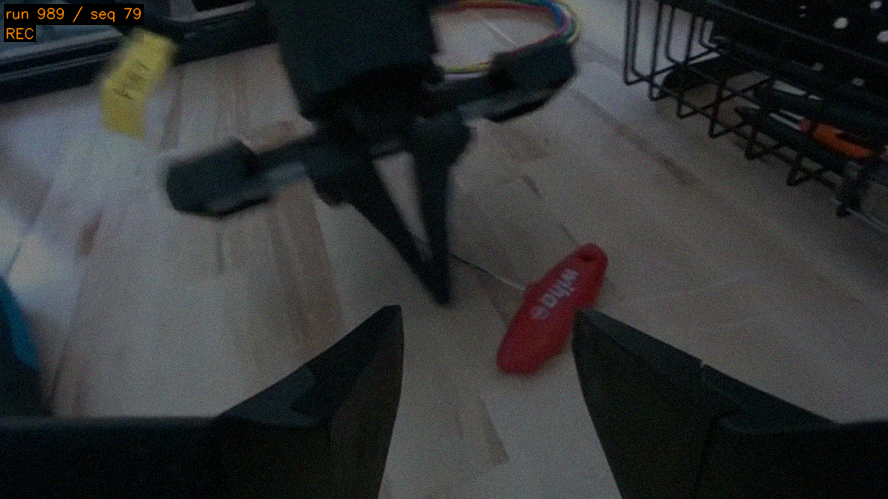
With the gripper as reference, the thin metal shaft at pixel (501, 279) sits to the right.
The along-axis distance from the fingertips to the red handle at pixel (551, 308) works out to 7.7 cm.
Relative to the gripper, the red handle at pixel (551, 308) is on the right.
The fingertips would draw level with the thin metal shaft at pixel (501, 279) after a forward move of 11.0 cm.
